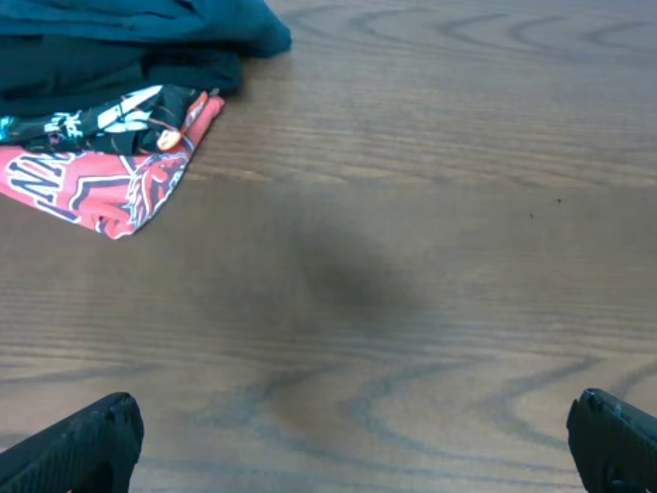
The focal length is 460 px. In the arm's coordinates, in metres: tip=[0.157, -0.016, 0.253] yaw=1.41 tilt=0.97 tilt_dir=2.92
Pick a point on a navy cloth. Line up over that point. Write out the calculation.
Navy cloth: at (239, 23)
Spot straight below the gripper: (321, 480)
Offset right in the picture ~ -0.091 m
Offset up in the picture ~ 0.355 m
Picture right, in the arm's axes = (cos(yaw), sin(yaw)) = (cos(1.41), sin(1.41)) = (0.160, 0.987)
Picture up, in the arm's axes = (-sin(yaw), cos(yaw)) = (-0.987, 0.160)
Move = offset right * picture right + offset up * picture up = -0.091 * (0.160, 0.987) + 0.355 * (-0.987, 0.160) = (-0.365, -0.033) m
Goal = tip + move = (0.157, -0.016) + (-0.365, -0.033) = (-0.208, -0.049) m
Length of the move = sqrt((-0.365)**2 + (-0.033)**2) = 0.366 m
Lined up before moving (within 0.02 m)? 0.366 >= 0.02, so no
